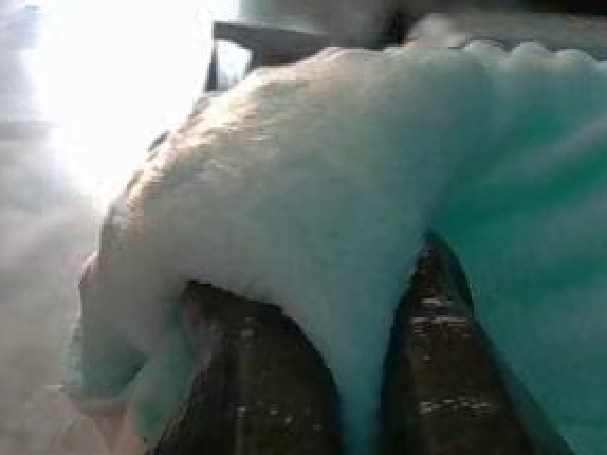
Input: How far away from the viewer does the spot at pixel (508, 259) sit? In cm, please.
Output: 11.1 centimetres
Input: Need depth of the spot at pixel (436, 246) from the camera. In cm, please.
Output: 8.5 centimetres
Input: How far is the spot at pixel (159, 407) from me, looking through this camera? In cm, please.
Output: 9.4 centimetres
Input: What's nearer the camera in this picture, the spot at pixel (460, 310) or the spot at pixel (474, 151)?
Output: the spot at pixel (460, 310)
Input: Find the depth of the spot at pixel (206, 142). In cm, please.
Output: 9.0 centimetres
